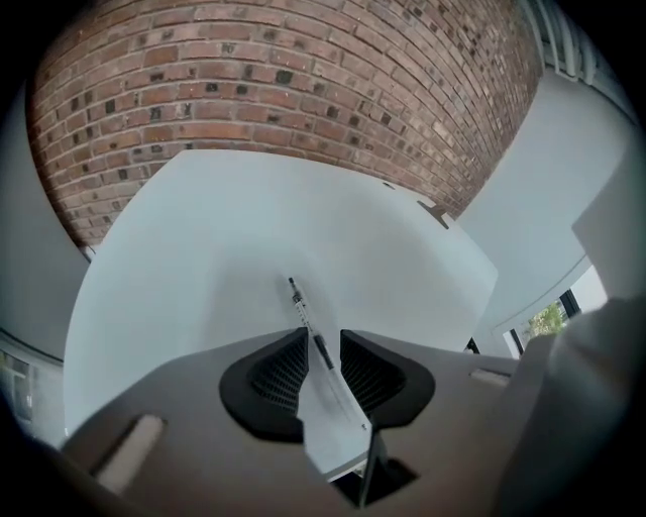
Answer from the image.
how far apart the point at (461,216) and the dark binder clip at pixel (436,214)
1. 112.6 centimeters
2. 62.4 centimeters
1
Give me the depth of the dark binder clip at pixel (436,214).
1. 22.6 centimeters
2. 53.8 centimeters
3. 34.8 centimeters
2
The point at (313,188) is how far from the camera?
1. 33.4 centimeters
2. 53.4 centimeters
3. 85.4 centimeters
1
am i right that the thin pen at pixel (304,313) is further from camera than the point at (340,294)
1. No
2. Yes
1
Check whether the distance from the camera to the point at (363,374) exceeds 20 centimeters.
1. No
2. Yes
1
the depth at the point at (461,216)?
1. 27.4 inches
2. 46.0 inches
2
